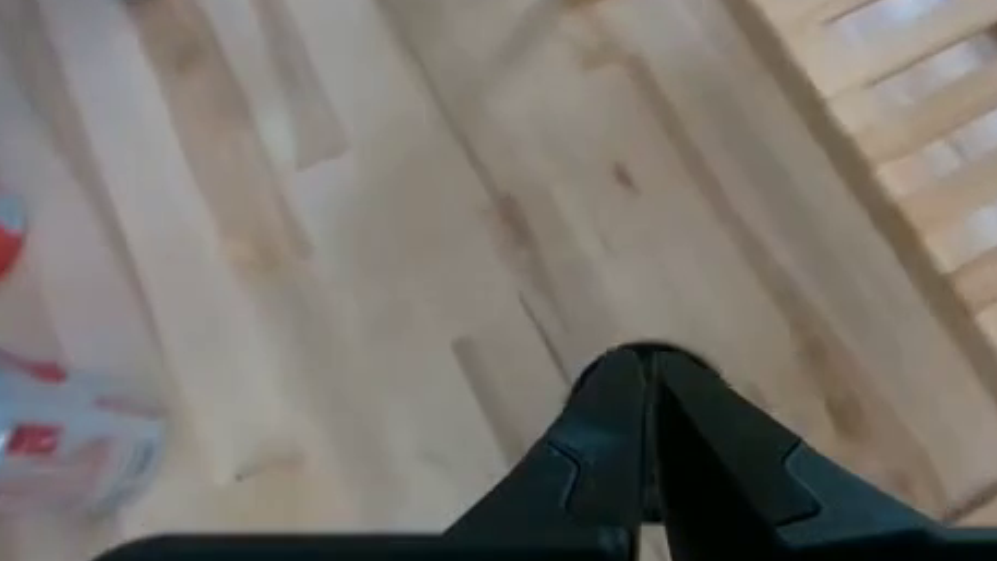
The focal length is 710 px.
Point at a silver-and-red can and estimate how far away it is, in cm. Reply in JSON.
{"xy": [33, 437], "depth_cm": 25.8}
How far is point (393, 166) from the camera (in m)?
0.40
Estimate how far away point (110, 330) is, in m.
0.37
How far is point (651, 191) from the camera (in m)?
0.41
